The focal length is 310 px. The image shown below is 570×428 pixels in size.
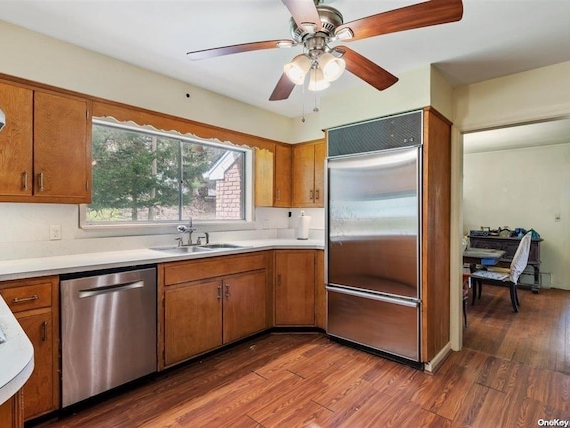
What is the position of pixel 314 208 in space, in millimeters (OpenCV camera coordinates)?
(354, -62, 3901)

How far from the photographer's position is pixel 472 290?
15.5ft

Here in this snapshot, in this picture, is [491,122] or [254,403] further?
[491,122]

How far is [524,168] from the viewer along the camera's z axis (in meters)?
5.66

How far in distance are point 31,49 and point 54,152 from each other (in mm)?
700

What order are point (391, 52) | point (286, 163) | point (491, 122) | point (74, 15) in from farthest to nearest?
point (286, 163) → point (491, 122) → point (391, 52) → point (74, 15)

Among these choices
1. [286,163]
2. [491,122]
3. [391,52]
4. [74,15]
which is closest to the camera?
[74,15]

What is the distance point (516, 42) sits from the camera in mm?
2195

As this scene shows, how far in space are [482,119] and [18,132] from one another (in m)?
3.53

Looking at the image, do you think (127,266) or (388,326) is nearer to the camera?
(127,266)

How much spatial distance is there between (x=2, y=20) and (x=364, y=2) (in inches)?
88.6

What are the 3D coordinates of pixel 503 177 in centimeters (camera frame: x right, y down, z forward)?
(396, -66, 588)

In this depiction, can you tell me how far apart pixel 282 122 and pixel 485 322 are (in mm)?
3340

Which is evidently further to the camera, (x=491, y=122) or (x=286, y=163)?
(x=286, y=163)

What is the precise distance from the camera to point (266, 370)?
8.14 feet

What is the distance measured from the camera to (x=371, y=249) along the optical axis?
2.75m

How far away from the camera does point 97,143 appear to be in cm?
252

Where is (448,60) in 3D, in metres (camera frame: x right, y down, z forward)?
(1.24, -1.17, 2.45)

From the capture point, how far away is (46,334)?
1.76m

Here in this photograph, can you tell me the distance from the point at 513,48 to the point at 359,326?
2436mm

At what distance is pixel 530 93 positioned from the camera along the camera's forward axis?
2613mm

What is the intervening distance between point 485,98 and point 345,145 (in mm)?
1248

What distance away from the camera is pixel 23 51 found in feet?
6.62
